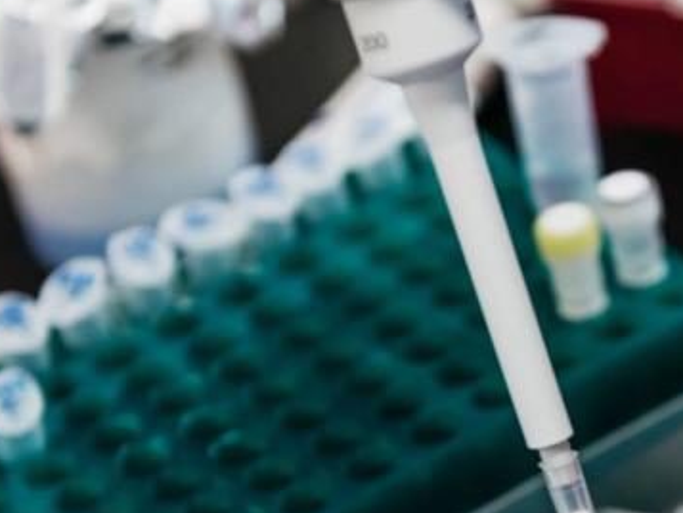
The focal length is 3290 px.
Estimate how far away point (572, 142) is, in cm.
64.9
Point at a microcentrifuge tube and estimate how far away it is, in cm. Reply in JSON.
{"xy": [553, 102], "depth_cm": 64.3}
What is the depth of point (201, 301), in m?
0.635
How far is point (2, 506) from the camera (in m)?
0.592
